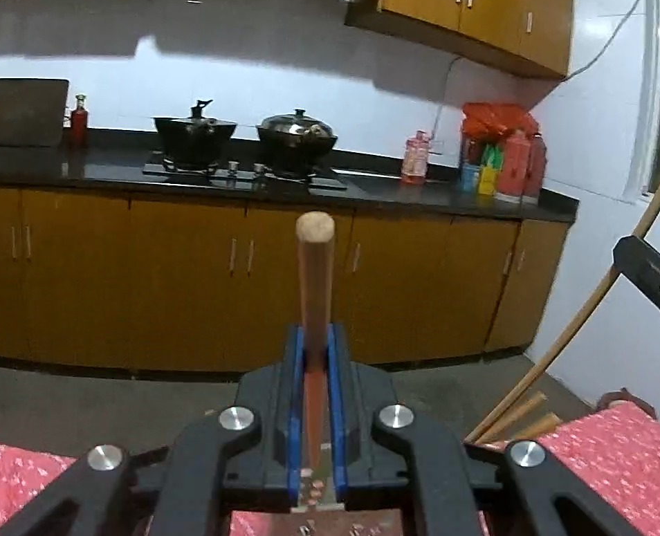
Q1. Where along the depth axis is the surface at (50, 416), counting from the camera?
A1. About 1146 millimeters.

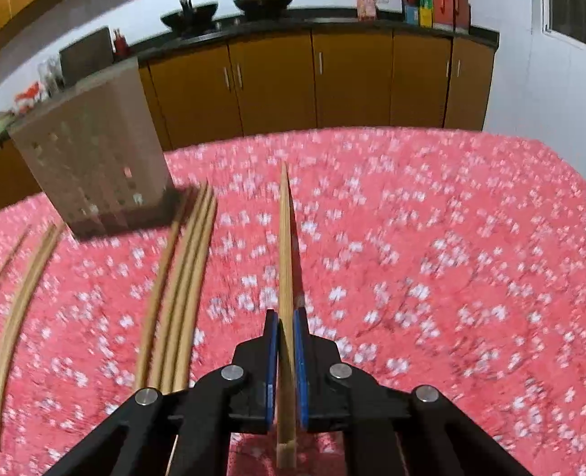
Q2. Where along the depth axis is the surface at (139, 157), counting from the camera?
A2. About 191 millimeters.

